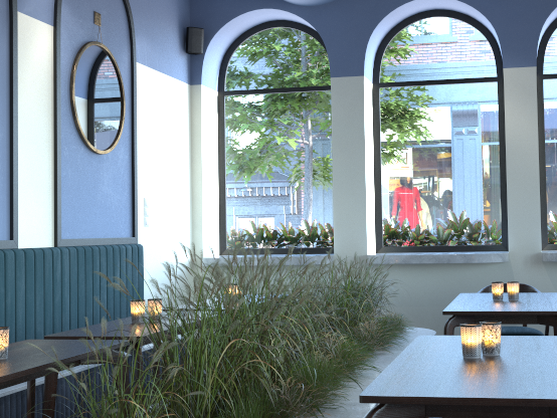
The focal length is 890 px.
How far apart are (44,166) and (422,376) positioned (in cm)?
400

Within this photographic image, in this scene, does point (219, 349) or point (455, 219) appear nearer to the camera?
point (219, 349)

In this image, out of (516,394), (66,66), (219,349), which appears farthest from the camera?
(66,66)

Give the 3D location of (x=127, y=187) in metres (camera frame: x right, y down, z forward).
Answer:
(-1.23, -0.18, 7.38)

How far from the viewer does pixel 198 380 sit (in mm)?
3007

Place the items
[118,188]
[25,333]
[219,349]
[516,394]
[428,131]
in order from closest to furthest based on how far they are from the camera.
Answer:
1. [516,394]
2. [219,349]
3. [25,333]
4. [118,188]
5. [428,131]

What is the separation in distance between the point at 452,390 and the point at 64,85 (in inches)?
181

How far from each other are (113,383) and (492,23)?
20.5ft

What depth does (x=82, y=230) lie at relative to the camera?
665cm

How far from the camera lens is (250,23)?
9.02 m

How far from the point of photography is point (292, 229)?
29.5 ft

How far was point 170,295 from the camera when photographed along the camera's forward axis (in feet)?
26.9

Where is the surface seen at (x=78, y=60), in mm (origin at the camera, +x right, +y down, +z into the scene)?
(-1443, -1079, 6582)

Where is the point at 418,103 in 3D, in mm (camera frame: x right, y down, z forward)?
(1381, -1035, 8682)

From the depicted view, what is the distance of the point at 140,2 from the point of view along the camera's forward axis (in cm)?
770

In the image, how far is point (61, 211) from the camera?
6363 mm

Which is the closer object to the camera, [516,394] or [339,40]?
[516,394]

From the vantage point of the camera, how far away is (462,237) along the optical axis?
28.0 ft

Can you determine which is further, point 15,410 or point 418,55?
point 418,55

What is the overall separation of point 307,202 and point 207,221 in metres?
1.01

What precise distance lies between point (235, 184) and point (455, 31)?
2691 mm

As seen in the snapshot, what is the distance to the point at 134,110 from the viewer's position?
7479mm

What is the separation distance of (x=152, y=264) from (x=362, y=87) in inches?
99.6
